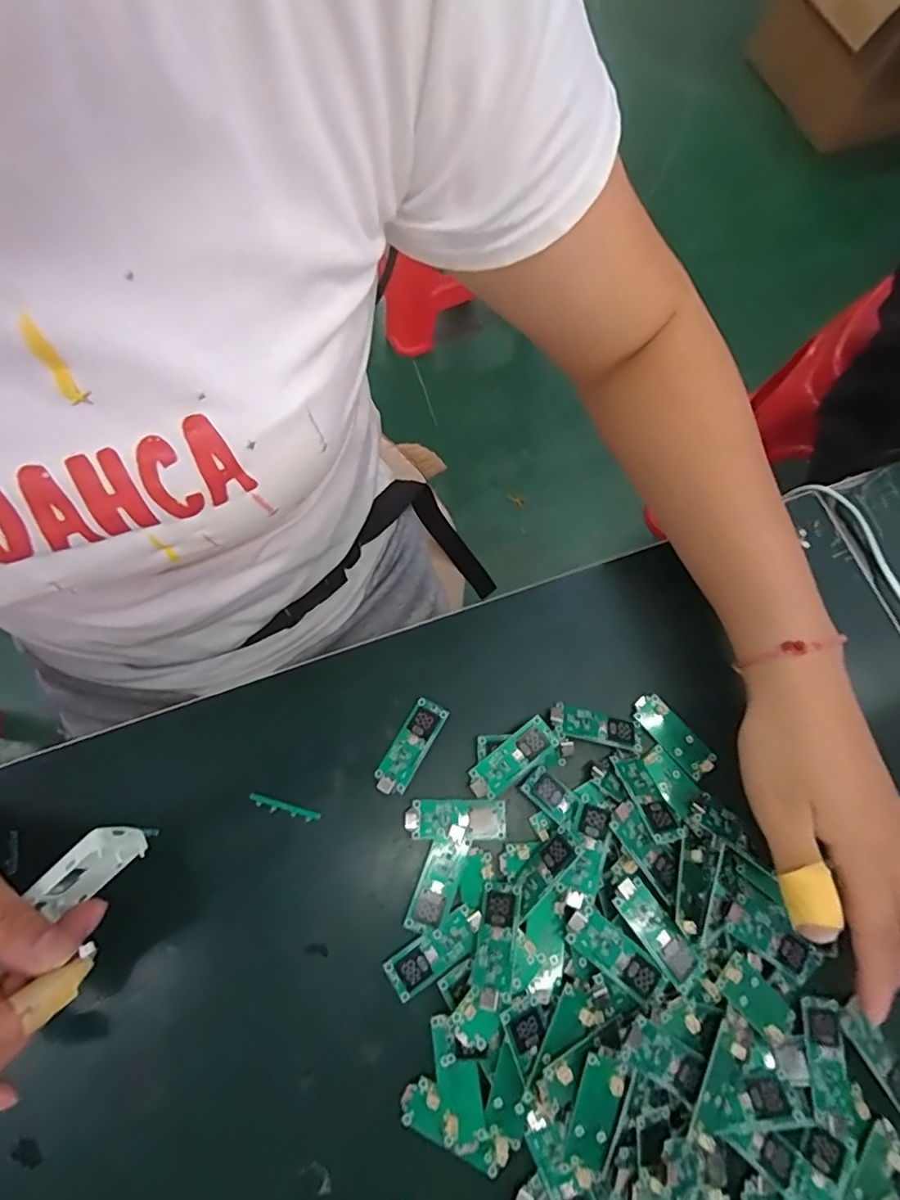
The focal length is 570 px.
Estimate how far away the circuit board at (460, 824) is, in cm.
29.0
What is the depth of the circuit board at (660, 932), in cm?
26.7
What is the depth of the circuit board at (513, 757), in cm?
30.0
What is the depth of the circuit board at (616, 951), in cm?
26.3
